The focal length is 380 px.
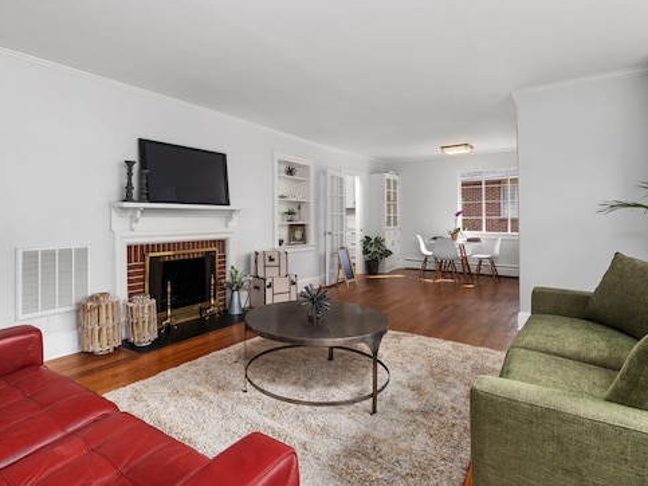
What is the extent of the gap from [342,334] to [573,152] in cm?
313

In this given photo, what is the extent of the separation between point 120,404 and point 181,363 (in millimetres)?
713

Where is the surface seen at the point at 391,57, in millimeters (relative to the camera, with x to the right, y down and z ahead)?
(522, -1496, 3032)

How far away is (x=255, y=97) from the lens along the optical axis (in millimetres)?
3835

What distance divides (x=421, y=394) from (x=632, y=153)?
9.90 feet

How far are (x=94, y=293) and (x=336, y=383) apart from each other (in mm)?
2257

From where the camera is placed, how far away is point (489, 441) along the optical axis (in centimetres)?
129

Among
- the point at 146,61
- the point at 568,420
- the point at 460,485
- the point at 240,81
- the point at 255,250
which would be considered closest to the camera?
the point at 568,420

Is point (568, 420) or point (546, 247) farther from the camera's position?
point (546, 247)

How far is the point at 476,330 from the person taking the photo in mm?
4044

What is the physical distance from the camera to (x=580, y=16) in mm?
2595

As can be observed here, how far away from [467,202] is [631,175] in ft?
14.6

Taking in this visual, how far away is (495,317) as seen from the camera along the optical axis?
15.1ft

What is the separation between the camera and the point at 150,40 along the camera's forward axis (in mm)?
2536

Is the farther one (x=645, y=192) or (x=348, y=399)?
(x=645, y=192)

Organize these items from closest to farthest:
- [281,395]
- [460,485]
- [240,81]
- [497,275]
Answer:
[460,485] → [281,395] → [240,81] → [497,275]

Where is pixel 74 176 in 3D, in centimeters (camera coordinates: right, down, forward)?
(-216, -57, 301)

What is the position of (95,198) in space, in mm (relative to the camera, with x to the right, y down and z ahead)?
(-2061, -406, 3172)

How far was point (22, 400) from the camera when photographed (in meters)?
1.37

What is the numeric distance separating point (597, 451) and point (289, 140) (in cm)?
507

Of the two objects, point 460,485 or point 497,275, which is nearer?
point 460,485

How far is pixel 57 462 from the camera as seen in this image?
3.50ft

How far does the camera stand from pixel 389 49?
2.88 meters
